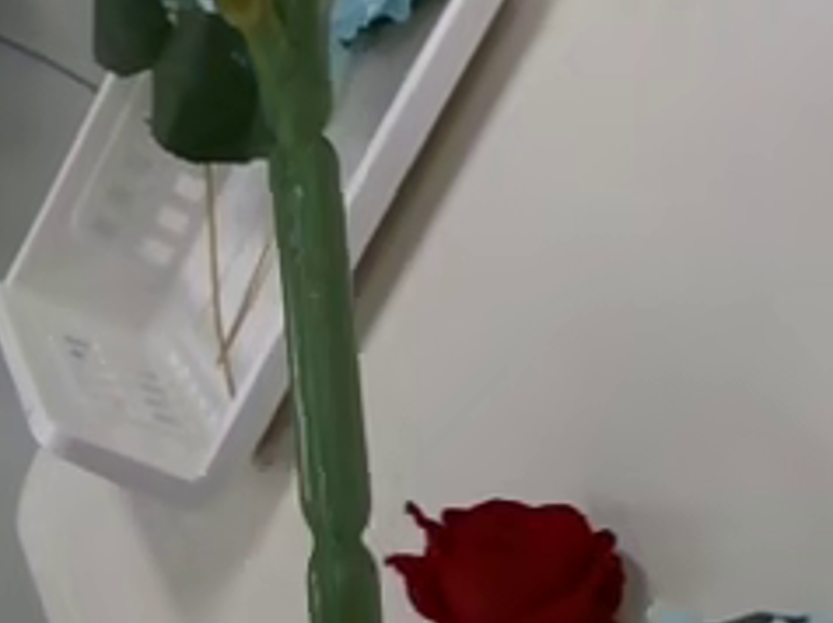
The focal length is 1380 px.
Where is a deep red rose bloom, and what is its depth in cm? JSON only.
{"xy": [540, 614], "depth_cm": 47.2}
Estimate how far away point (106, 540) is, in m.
0.921
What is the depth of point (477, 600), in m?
0.476
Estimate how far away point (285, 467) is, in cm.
74.8
